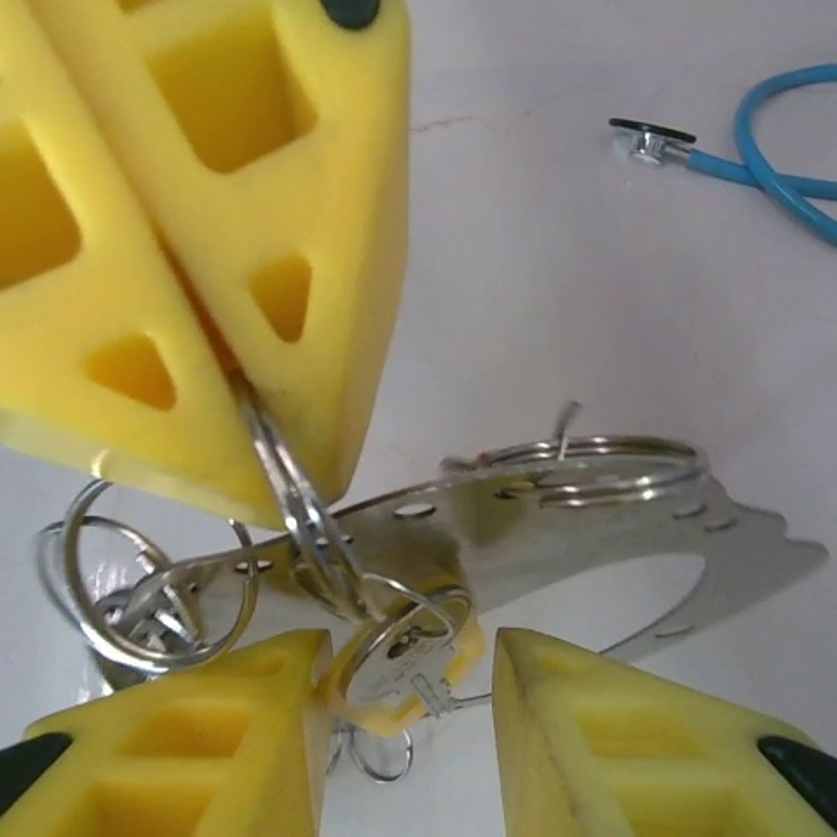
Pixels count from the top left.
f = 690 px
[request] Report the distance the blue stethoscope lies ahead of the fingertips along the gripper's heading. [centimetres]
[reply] ~31.7 cm
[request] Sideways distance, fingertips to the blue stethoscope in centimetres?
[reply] right: 12.6 cm
